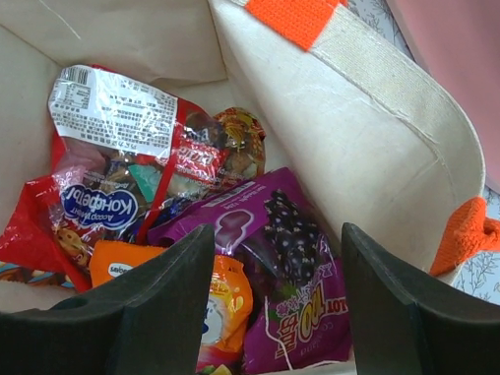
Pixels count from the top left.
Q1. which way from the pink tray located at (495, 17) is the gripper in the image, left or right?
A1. left

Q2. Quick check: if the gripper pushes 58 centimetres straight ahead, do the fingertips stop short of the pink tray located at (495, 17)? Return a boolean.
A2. false

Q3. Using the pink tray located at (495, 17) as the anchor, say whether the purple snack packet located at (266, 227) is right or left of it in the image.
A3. left

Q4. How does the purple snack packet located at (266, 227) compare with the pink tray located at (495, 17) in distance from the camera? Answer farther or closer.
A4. closer

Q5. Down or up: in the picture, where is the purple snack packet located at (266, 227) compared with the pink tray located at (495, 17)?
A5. down

